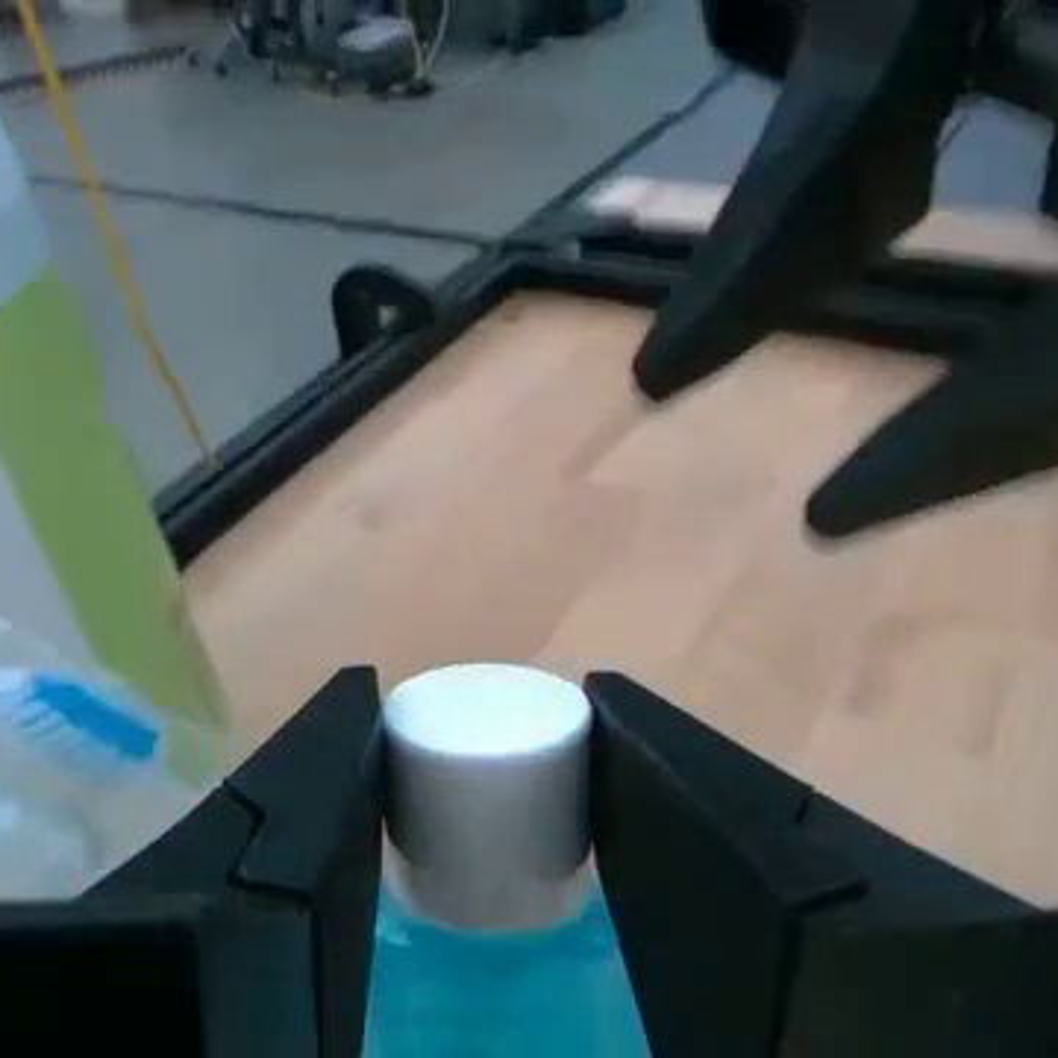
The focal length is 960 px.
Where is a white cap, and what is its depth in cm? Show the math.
Pixel: (489, 721)
Edge pixels: (487, 665), (487, 927)
Size in the image = 927 − 665 = 262 px
True size ≈ 2.6 cm
Distance from the camera = focal length × true size / size in the image = 960 × 2.6 / 262 = 9.5 cm
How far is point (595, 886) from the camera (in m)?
0.101
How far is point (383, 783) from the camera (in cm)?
9.7
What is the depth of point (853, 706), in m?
0.305
